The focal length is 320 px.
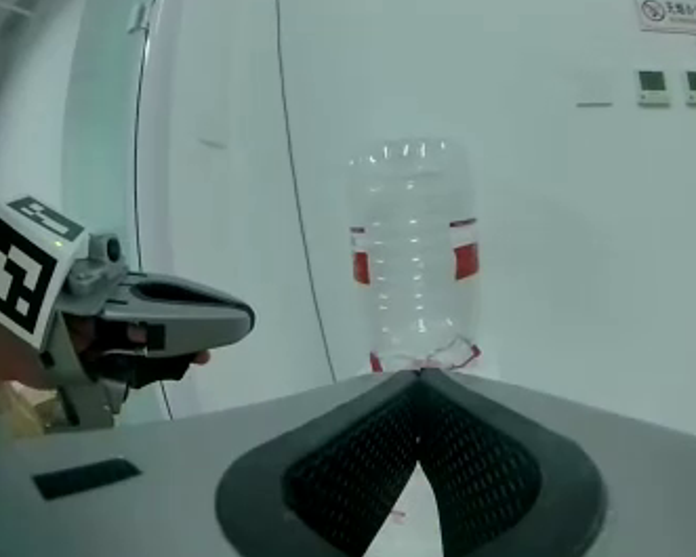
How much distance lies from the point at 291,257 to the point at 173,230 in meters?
0.31

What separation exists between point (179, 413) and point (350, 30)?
1105mm

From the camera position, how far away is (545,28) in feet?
1.66

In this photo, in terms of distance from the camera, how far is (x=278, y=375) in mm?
988

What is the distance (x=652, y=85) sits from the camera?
0.43 m

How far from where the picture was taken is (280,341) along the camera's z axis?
95.6 centimetres

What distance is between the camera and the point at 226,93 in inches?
33.94

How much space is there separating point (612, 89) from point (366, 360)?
921 millimetres

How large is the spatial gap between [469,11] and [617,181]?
0.56 metres

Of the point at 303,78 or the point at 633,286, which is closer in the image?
the point at 633,286

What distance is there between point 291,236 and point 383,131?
37.2cm

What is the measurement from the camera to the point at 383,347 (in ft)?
2.08

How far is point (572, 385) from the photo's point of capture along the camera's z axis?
2.184 ft

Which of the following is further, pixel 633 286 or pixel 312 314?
pixel 312 314

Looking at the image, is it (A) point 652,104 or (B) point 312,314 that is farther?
(B) point 312,314

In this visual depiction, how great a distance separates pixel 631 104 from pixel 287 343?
1.10 meters

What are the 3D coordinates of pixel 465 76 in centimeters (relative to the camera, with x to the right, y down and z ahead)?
(26.4, -47.3, 61.5)

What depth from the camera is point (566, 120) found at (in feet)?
1.79

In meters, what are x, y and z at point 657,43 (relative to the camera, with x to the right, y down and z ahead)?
(0.716, -0.541, 0.395)

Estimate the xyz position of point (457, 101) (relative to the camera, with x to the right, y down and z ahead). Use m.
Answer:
(0.246, -0.411, 0.637)

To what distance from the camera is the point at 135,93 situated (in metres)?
0.66
